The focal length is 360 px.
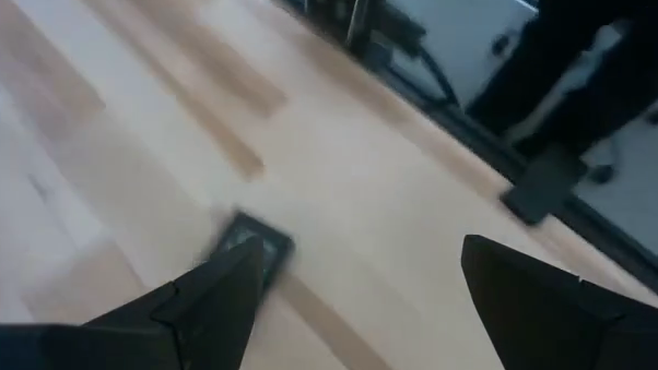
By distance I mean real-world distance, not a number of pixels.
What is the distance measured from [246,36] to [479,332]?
9.37 inches

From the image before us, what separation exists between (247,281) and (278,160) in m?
0.128

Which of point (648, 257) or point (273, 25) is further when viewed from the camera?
point (273, 25)

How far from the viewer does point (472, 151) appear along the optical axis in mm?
221

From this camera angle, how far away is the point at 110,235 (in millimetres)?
187

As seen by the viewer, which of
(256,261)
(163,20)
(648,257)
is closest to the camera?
(256,261)

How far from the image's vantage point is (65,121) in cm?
21.5

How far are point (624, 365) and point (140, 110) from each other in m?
0.246

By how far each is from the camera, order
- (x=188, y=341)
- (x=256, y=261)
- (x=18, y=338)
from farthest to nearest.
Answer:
1. (x=256, y=261)
2. (x=188, y=341)
3. (x=18, y=338)

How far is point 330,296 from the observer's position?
179 millimetres

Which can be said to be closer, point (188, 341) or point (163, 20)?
point (188, 341)

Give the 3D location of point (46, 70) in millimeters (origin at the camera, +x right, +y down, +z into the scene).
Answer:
(-183, -74, 231)

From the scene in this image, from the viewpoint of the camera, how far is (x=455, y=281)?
186 mm

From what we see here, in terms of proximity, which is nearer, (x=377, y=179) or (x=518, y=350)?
(x=518, y=350)

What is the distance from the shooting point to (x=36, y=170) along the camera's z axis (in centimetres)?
20.0

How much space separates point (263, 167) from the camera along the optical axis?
20.8 centimetres

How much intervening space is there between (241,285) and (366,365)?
0.359 ft

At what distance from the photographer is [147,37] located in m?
0.248

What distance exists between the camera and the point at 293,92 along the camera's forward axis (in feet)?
0.767

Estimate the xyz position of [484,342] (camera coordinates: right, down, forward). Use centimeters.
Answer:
(7.8, 7.9, 17.4)

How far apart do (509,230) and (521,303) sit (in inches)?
5.38

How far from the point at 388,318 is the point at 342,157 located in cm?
9.4

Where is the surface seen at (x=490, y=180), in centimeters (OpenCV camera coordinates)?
(9.8, -0.3, 21.3)
